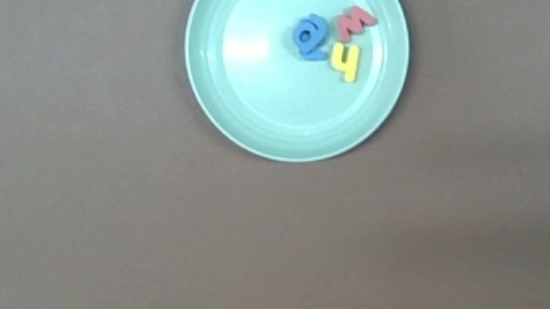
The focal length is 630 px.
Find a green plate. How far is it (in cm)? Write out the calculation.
Position in the image: (264, 98)
Edge pixels: (184, 47), (409, 47)
Size in the image = 409 − 184 = 225 px
Real size ≈ 20.0 cm
Distance from the camera = focal length × real size / size in the image = 630 × 20.0 / 225 = 56.0 cm
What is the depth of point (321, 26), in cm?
56.3
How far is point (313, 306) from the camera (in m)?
0.625
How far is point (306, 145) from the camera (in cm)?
58.3
